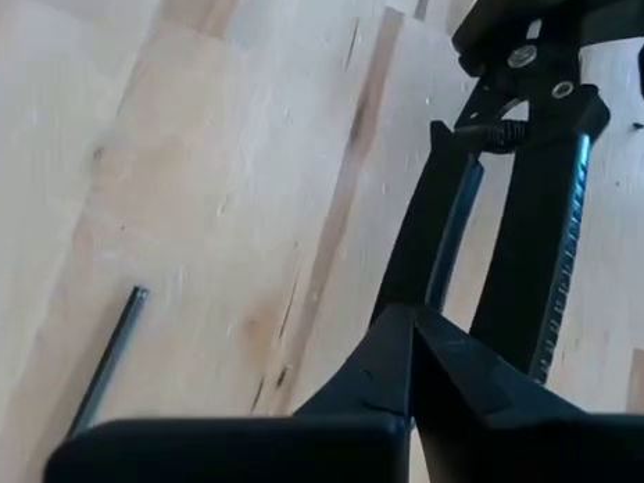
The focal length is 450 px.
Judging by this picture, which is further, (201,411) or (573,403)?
(573,403)

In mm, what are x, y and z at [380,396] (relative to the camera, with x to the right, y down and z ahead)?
(8, 22, 62)

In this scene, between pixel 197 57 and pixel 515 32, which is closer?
pixel 515 32

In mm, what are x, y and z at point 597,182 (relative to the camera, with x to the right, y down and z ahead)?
(144, -31, 221)

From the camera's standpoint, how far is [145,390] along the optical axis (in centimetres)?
17.0

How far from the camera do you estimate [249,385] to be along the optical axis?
0.178 metres

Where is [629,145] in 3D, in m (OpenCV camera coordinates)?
(0.166, -0.052, 0.228)

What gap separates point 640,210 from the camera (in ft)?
0.742

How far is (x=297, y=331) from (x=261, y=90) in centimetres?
9.9

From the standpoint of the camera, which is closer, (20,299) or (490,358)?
(490,358)

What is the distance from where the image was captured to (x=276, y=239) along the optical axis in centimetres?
18.5

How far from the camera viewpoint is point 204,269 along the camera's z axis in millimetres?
178

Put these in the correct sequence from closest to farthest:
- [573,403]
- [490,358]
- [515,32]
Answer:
[490,358], [515,32], [573,403]

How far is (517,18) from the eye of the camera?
122 millimetres

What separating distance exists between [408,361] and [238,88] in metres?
0.148

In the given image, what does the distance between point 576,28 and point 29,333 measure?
197 mm

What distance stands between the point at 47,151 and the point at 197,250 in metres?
0.062

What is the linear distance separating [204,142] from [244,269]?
53mm

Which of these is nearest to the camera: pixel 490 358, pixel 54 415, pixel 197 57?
pixel 490 358

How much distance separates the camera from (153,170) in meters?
0.177

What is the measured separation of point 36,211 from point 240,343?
0.281ft

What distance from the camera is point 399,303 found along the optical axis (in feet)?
0.343

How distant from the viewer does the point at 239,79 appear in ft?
0.614
